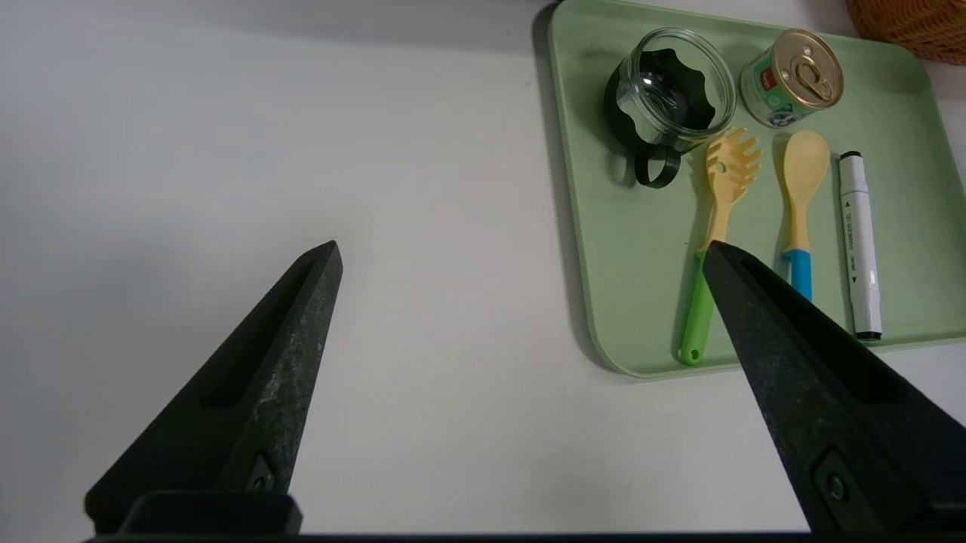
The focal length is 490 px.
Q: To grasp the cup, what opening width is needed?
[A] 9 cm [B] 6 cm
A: [A]
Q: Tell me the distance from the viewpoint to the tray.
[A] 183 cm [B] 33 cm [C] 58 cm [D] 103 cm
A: [B]
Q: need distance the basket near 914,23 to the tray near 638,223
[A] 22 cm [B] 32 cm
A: [B]
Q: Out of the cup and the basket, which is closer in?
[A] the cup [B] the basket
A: [A]
